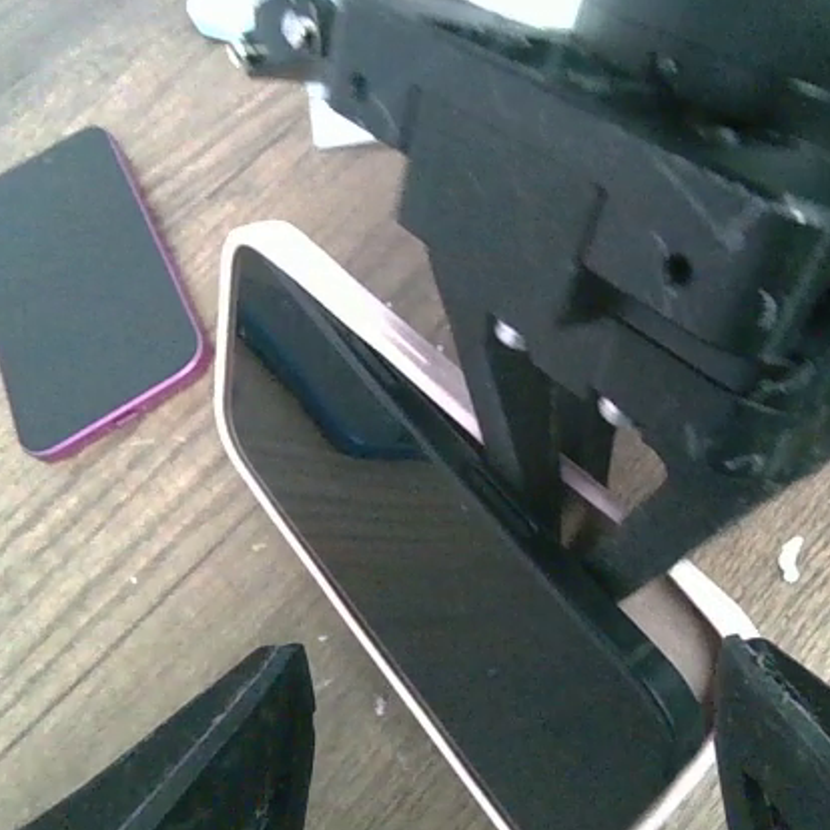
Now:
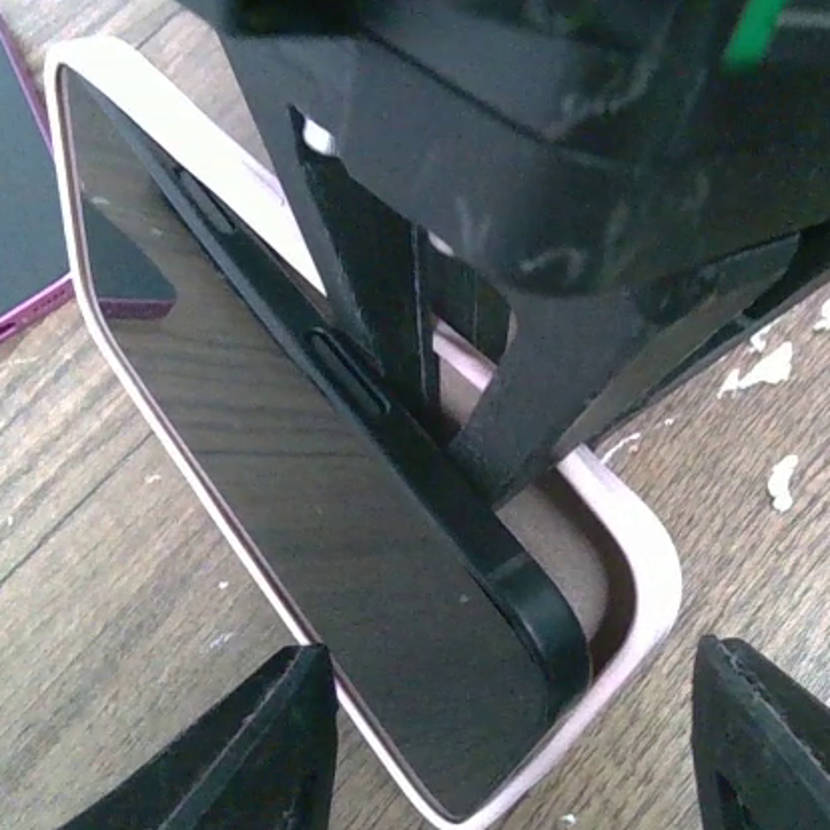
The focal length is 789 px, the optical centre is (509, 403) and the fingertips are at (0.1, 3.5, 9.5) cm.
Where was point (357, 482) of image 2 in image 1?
[495, 577]
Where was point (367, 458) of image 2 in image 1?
[512, 562]
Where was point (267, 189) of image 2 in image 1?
[417, 346]
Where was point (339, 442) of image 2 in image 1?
[479, 544]
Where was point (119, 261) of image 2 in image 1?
[263, 384]
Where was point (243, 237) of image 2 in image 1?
[406, 390]
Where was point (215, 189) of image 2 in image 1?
[381, 351]
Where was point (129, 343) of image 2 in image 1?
[253, 444]
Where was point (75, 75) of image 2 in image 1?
[256, 253]
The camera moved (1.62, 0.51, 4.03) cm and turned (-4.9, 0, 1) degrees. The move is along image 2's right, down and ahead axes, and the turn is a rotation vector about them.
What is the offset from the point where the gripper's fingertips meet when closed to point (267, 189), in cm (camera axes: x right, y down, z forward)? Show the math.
Match in image 1: (417, 346)
Lens distortion: small
With the camera's turn undone = (417, 346) rotated by (4.9, 0, -1) degrees = (415, 279)
Shift in x = 415 - 267 = 148 px
Pixels from centre = 415 - 509 = -94 px
Depth = (focal length × move right - pixels from centre × move ahead) / shift = (789 × 1.62 - (-94) × 4.03) / 148 = (1278.18 - (-378.82)) / 148 = 1657 / 148 = 11.2 cm
Right of the camera = (x - centre x) × depth / focal length = (267 - 509) × 11.2 / 789 = -3.4 cm
Down from the camera = (y - centre y) × depth / focal length = (189 - 403) × 11.2 / 789 = -3.0 cm
From the fingertips = (right, down, depth) - fingertips = (-3.4, -3.0, 11.2) - (0.1, 3.5, 9.5) = (-3.5, -6.5, 1.7) cm
If I closed now, would that point be between the fingertips? no
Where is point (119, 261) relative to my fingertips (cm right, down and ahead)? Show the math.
Match in image 1: (263, 384)
Lens distortion: small
With the camera's turn undone = (263, 384) rotated by (4.9, 0, -1) degrees = (261, 321)
Shift in x = 261 - 119 = 142 px
Pixels from centre = 261 - 509 = -248 px
Depth = (focal length × move right - pixels from centre × move ahead) / shift = (789 × 1.62 - (-248) × 4.03) / 142 = (1278.18 - (-999.44)) / 142 = 2277.62 / 142 = 16.0 cm
Right of the camera = (x - centre x) × depth / focal length = (119 - 509) × 16.0 / 789 = -7.9 cm
Down from the camera = (y - centre y) × depth / focal length = (261 - 403) × 16.0 / 789 = -2.9 cm
From the fingertips = (right, down, depth) - fingertips = (-7.9, -2.9, 16.0) - (0.1, 3.5, 9.5) = (-8.0, -6.4, 6.5) cm
If I closed now, would that point be between the fingertips? no
